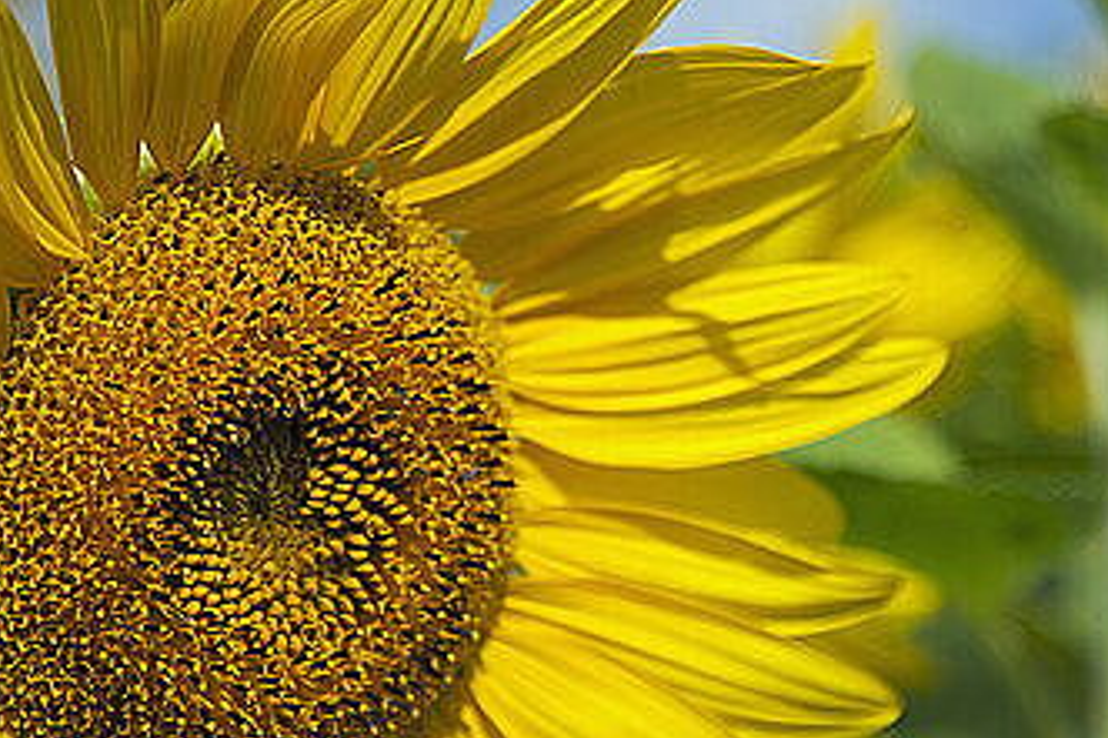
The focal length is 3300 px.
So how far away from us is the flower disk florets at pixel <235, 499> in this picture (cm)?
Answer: 56.3cm
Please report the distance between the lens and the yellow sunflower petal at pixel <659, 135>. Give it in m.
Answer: 0.579m
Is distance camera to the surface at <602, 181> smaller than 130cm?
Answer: yes
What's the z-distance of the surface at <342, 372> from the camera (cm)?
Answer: 56.8cm
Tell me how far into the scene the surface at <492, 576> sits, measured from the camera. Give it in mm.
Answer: 589mm
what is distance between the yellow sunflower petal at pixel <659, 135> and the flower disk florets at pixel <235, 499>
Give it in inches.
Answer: 3.8in
